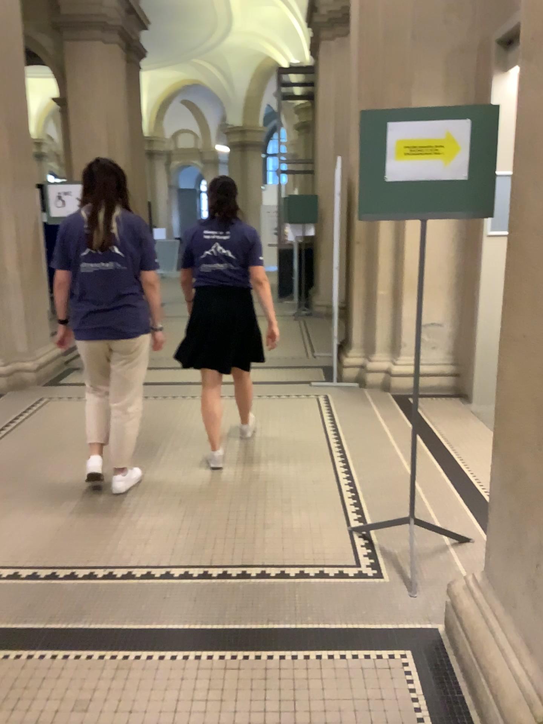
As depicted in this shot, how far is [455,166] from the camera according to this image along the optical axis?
2262 millimetres

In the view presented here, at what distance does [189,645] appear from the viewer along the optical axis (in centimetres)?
207

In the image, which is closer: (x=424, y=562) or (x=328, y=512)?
(x=424, y=562)

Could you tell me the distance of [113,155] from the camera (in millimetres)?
3281

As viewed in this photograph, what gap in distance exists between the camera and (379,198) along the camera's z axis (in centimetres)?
233

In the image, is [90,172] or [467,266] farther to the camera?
[467,266]

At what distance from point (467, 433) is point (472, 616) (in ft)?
7.88

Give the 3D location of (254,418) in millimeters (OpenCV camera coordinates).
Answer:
(-117, 475, 4480)

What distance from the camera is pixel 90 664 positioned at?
77.9 inches

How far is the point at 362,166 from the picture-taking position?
2.35 meters

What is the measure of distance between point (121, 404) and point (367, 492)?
4.60 ft

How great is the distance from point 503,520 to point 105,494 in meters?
2.15

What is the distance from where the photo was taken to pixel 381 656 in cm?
201

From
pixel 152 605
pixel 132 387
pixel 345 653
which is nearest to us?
pixel 345 653

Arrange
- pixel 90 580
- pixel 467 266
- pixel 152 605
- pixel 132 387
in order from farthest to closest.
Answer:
pixel 467 266, pixel 132 387, pixel 90 580, pixel 152 605

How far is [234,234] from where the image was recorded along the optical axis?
344 cm

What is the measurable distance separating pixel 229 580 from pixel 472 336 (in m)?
3.19

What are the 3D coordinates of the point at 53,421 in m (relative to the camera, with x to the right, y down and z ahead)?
(-1.53, 0.48, 4.29)

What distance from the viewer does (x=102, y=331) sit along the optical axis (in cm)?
303

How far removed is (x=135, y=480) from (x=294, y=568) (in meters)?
1.24

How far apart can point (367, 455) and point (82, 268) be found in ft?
6.51

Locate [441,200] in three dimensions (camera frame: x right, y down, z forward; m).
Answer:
(0.64, -0.58, 2.28)

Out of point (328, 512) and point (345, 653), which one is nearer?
point (345, 653)
